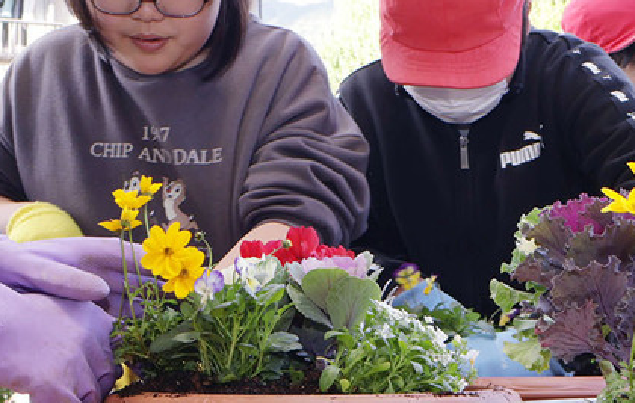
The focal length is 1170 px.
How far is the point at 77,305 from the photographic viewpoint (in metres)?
1.20

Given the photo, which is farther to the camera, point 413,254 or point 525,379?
point 413,254

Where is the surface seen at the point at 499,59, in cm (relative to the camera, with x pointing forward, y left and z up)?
(195, -30, 24)

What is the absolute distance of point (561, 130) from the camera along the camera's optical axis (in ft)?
6.71

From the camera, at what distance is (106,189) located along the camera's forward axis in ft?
5.95

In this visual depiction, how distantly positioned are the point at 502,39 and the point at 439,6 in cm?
13

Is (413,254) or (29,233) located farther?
(413,254)

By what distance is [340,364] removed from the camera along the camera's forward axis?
1.06 m

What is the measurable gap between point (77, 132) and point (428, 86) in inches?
23.7

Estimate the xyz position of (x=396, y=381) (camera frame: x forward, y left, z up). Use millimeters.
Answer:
(1053, -71, -160)

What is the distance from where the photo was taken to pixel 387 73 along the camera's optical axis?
1997mm

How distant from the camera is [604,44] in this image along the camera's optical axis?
3053mm

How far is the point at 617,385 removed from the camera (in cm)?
90

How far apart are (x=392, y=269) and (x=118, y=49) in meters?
0.57

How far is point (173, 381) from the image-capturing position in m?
1.09

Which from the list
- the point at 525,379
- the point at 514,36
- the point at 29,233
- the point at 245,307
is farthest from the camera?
the point at 514,36

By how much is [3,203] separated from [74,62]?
10.1 inches

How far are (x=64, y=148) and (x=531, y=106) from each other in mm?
809

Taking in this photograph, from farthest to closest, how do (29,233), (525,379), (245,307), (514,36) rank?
(514,36), (29,233), (525,379), (245,307)

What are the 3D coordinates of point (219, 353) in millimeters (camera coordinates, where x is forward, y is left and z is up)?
(1077, 90, -140)

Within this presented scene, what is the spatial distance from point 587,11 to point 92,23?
1698mm

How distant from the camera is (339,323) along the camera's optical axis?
109 centimetres
